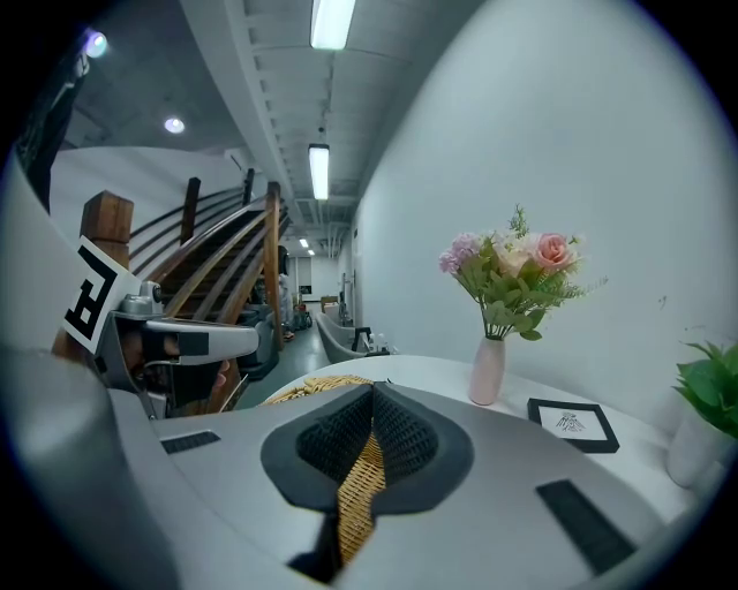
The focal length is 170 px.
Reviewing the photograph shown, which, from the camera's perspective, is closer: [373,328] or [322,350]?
[373,328]

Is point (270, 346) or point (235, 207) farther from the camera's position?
point (235, 207)

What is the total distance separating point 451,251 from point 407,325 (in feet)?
3.100

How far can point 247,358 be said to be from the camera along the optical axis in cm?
150.9

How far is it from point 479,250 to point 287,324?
3145 millimetres

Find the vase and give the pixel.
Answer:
(488, 372)

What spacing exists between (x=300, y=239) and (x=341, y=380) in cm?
453.3

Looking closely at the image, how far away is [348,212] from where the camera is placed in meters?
3.690

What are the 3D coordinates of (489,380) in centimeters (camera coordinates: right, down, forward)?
(20.5, 14.8, 26.1)

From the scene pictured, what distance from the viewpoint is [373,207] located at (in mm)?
1990

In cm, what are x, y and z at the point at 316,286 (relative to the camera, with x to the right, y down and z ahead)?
(-146.4, -27.9, 434.0)

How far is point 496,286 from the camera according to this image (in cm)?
23.4

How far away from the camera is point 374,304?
204.4cm

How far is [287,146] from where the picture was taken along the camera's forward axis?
170.3 cm

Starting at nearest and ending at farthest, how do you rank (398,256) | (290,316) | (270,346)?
(398,256) < (270,346) < (290,316)

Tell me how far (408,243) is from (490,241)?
909mm

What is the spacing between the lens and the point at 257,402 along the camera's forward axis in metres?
1.220

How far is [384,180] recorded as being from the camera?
1.532m
